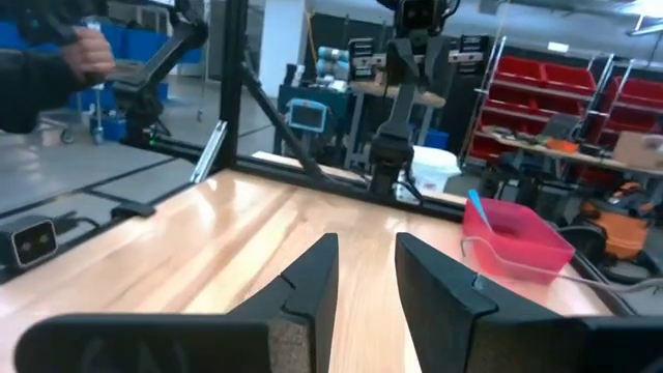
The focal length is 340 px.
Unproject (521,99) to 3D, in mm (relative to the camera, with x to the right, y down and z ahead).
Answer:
(2129, -993, 3740)

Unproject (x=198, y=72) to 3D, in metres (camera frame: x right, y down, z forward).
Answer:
(-1.995, -1.728, 4.949)

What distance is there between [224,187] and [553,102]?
4.14 m

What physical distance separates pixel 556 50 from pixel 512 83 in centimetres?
79.7

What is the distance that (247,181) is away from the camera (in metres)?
0.72

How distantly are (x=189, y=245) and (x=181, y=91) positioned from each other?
5106 millimetres

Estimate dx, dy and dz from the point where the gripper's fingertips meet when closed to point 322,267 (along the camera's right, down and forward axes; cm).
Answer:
(-1.3, 0.0, -3.1)

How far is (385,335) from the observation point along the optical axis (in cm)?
36.8

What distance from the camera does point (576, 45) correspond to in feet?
13.04

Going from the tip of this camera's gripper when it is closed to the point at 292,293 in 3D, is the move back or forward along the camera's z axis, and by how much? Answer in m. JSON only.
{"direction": "back", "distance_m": 0.044}

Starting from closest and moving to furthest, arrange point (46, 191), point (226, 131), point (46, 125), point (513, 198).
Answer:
1. point (226, 131)
2. point (46, 191)
3. point (513, 198)
4. point (46, 125)

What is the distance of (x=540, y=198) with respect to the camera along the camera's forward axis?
8.660 ft

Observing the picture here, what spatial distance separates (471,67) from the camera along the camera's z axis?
0.45m

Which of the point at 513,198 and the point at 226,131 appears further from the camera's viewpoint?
the point at 513,198

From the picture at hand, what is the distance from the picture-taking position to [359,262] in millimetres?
496

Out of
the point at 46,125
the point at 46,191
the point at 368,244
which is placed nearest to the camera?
the point at 368,244

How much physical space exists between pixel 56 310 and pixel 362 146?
270.8cm

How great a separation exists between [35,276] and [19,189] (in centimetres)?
262.7

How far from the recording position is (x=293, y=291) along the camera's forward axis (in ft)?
0.22

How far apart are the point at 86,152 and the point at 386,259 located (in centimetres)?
352.3

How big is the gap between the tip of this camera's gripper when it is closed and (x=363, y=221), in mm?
525

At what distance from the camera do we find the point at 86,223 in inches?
17.76

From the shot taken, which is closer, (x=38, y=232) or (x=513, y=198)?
(x=38, y=232)

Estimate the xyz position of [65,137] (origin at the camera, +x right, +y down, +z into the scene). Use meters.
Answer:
(-2.637, -0.503, 3.272)

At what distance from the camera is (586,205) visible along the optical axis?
2.63m

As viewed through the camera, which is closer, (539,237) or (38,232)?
(38,232)

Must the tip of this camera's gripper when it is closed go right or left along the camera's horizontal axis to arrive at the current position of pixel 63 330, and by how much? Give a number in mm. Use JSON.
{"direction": "left", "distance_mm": 39}
